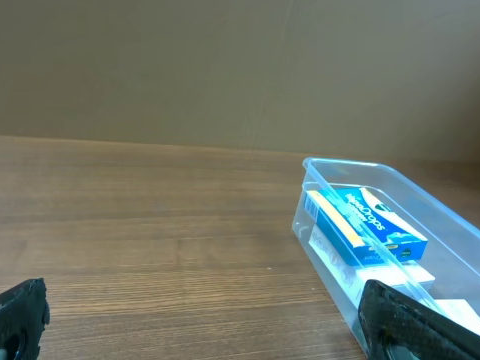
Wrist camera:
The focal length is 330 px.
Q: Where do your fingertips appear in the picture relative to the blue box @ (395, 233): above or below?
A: below
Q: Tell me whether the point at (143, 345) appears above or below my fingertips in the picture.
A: below
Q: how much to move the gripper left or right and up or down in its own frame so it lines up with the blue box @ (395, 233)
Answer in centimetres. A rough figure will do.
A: 19 centimetres to the right, 12 centimetres down
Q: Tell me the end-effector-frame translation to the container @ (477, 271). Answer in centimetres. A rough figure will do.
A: 27 centimetres to the right, 15 centimetres down, 17 centimetres forward
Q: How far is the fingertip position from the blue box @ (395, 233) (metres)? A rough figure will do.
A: 0.30 metres
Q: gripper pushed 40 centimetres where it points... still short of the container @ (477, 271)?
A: no
